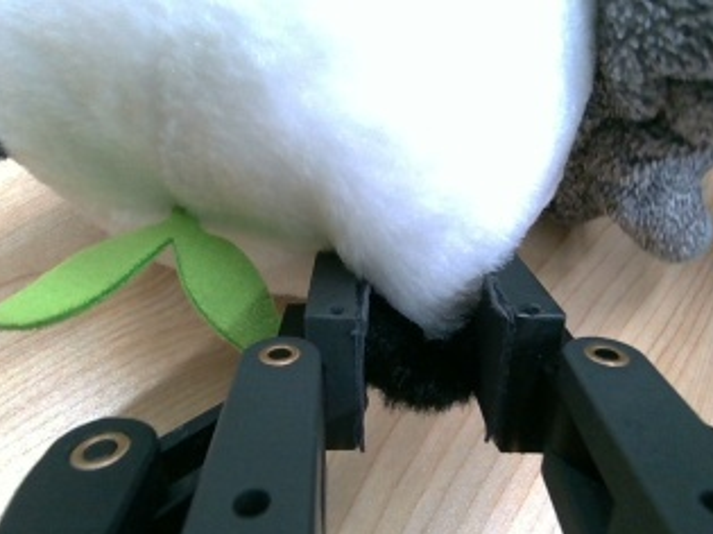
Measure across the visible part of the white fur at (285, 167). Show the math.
Actual size ≈ 10.9 cm
Edge pixels: (28, 167), (560, 167)
Apparent size = 560 - 28 = 532 px
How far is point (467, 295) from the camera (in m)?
0.089
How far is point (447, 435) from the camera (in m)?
0.146
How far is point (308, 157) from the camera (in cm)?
8.8
